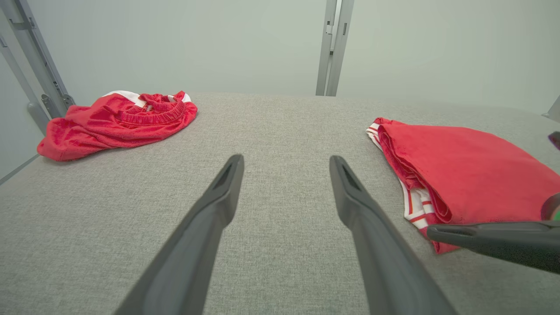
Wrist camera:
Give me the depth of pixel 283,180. approx. 258 millimetres
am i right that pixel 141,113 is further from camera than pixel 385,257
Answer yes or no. yes
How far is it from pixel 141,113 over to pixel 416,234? approx. 410 millimetres
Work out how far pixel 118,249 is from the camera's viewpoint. approx. 191 millimetres
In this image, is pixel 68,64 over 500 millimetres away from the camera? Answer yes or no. yes
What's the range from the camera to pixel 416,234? approx. 209 millimetres
